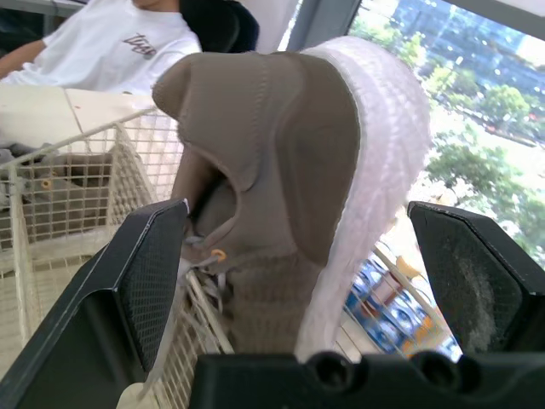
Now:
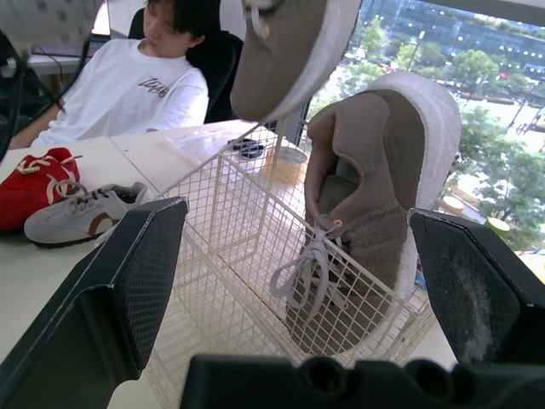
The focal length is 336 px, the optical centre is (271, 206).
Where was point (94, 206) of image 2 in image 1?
out of view
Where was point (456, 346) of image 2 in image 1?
on the gripper
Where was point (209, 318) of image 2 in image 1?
hidden
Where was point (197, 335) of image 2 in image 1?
hidden
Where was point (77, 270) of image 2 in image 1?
on the gripper
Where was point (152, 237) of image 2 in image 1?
on the gripper
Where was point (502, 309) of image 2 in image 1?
on the gripper
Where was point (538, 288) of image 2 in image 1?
on the gripper
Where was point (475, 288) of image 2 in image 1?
on the gripper
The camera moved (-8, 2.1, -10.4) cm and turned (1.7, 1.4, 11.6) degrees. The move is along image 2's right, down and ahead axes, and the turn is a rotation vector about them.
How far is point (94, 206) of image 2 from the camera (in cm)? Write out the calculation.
Same point in image 1: out of view, so can't triangulate
Depth ≈ 46.2 cm
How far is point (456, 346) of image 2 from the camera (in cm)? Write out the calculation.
Same point in image 1: it moves with the camera, so can't triangulate
Depth ≈ 7.5 cm
